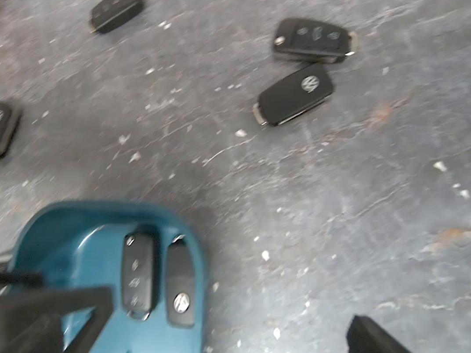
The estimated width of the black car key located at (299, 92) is 1.3 in.
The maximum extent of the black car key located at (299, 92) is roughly 2.8 in.
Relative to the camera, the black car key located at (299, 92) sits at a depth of 10.2 in.
